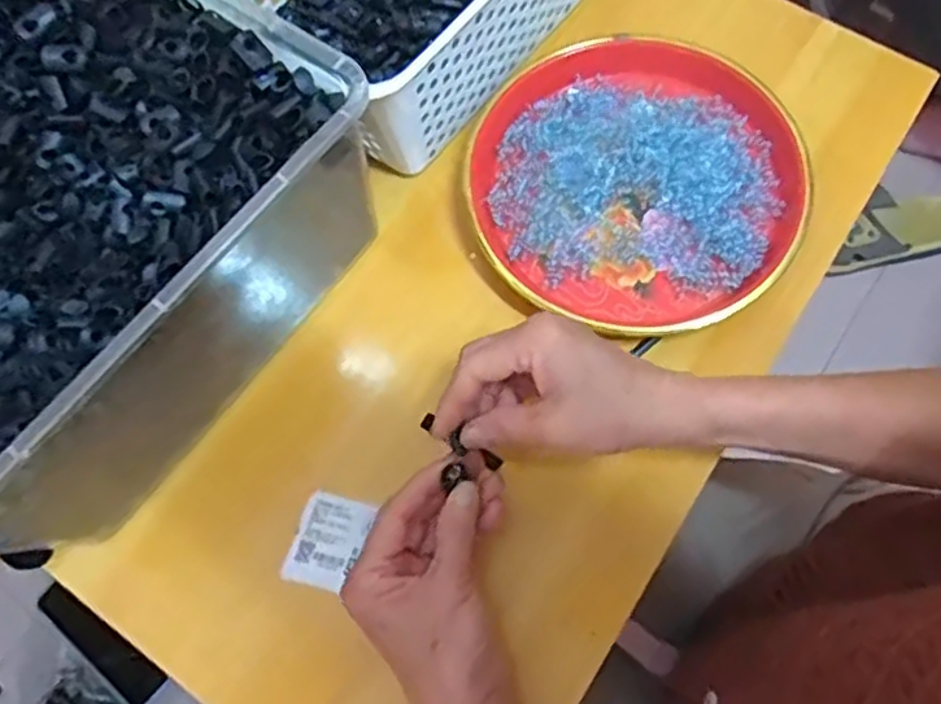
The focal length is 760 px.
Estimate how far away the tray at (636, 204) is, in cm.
50.7
